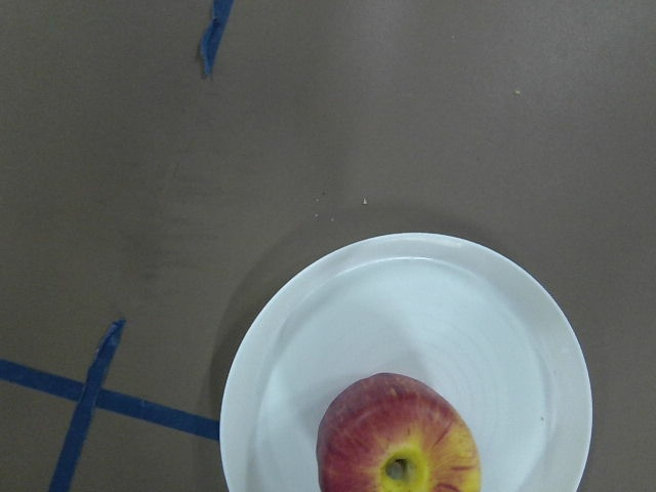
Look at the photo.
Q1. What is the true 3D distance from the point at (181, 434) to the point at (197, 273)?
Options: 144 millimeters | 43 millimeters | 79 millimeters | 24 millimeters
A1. 79 millimeters

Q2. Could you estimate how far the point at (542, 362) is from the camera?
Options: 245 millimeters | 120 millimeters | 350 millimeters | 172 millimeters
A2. 245 millimeters

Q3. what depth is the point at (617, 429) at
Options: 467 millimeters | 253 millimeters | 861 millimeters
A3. 253 millimeters

